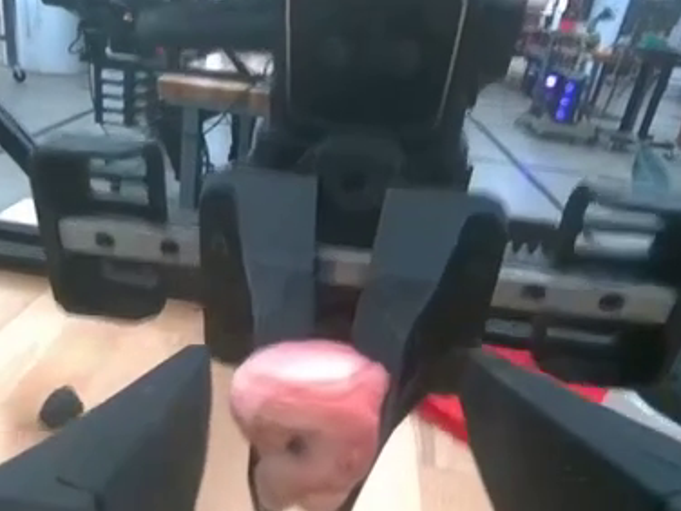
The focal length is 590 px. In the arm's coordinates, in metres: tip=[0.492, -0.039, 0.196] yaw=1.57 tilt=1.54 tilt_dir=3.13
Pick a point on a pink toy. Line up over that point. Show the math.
Pink toy: at (308, 386)
Going straight down, the gripper lands: below the picture
Error right in the picture ≈ -0.007 m
Error up in the picture ≈ -0.015 m (as if seen from straight overhead; perspective puts the point's pixel above the landing spot)
Picture right, in the arm's axes = (cos(yaw), sin(yaw)) = (cos(1.57), sin(1.57)) = (0.001, 1.000)
Picture up, in the arm's axes = (-sin(yaw), cos(yaw)) = (-1.000, 0.001)
Move = error right × picture right + error up × picture up = -0.007 × (0.001, 1.000) + (-0.015) × (-1.000, 0.001) = (0.015, -0.007) m
Goal = tip + move = (0.492, -0.039) + (0.015, -0.007) = (0.507, -0.046) m
Length of the move = √(0.015² + (-0.007)²) = 0.017 m
Lined up before the move (within 0.02 m)? 0.017 < 0.02, so yes
